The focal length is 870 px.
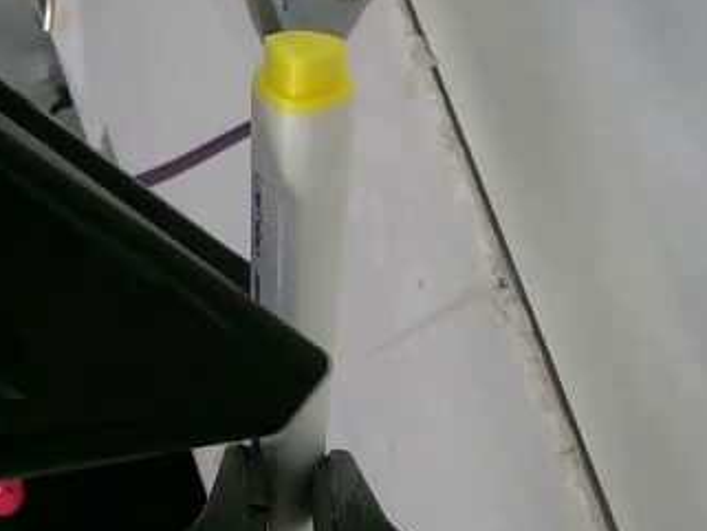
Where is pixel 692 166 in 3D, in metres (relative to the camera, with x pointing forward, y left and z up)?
(0.243, -0.092, 0.027)

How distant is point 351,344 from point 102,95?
1.598 ft

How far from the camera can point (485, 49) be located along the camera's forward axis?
12.23 inches

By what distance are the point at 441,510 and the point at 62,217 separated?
0.350 meters

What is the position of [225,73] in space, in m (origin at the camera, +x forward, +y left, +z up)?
(0.526, 0.077, 0.114)

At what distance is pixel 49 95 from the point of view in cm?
128.4

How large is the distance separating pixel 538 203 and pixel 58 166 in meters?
0.231

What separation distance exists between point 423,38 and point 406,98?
2.4 cm

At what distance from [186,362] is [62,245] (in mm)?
20

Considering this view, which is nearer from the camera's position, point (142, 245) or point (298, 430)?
point (142, 245)

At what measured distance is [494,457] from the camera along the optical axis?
359mm

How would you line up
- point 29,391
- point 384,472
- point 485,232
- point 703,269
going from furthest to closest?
1. point 384,472
2. point 485,232
3. point 703,269
4. point 29,391

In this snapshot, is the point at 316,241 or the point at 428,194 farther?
the point at 428,194

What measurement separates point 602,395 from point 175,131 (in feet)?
1.446

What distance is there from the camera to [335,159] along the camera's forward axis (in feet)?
0.368

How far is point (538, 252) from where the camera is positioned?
0.311 metres

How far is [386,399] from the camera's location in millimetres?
440

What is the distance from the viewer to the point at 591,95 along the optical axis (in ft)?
0.889

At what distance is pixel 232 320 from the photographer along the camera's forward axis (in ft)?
0.341

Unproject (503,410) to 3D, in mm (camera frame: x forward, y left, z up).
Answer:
(345, -59, -58)

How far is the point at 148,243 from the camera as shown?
0.100 m

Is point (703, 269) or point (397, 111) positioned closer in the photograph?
point (703, 269)

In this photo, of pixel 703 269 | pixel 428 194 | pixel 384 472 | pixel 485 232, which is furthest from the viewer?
pixel 384 472
